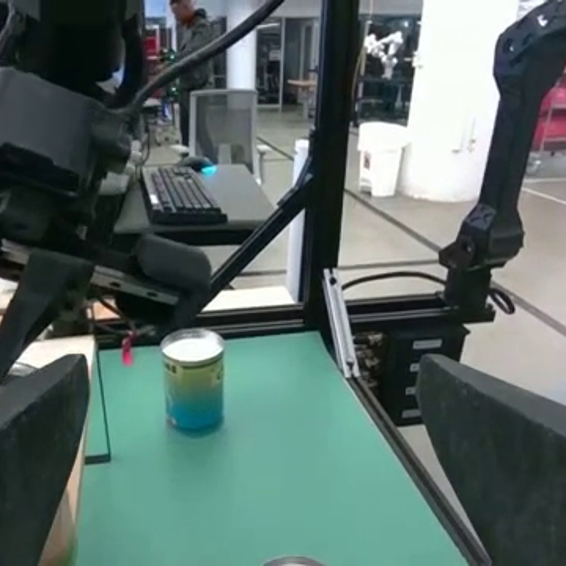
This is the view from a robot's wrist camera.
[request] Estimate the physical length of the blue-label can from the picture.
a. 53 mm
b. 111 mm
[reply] b
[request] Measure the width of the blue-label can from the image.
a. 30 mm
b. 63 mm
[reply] b
